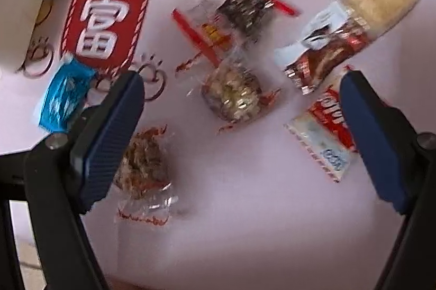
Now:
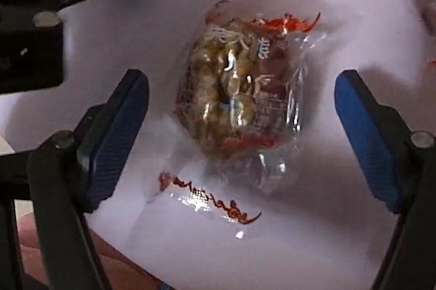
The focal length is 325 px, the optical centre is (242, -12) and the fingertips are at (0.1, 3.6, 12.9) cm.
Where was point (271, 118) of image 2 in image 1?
[158, 172]
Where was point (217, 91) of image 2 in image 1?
[131, 165]
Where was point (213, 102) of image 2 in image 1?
[130, 169]
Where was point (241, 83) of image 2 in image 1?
[140, 160]
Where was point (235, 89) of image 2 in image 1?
[138, 162]
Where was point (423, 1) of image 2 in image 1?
[208, 103]
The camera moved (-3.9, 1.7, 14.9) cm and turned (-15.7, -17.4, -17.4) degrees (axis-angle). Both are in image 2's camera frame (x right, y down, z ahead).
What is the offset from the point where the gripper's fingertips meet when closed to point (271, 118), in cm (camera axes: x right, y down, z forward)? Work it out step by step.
In image 1: (158, 172)
Lens distortion: too large to triangulate
Depth ≈ 10.9 cm
Right of the camera ≈ 1.1 cm
Down from the camera ≈ 4.7 cm
From the fingertips = (right, down, depth) - fingertips = (1.1, 4.7, 10.9) - (0.1, 3.6, 12.9) = (1.0, 1.1, -2.0) cm
Between the fingers? yes
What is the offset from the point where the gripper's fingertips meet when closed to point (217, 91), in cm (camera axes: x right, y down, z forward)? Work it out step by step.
In image 1: (131, 165)
Lens distortion: too large to triangulate
Depth ≈ 11.1 cm
Right of the camera ≈ -0.9 cm
Down from the camera ≈ 3.7 cm
From the fingertips = (right, down, depth) - fingertips = (-0.9, 3.7, 11.1) - (0.1, 3.6, 12.9) = (-1.0, 0.1, -1.8) cm
Between the fingers? yes
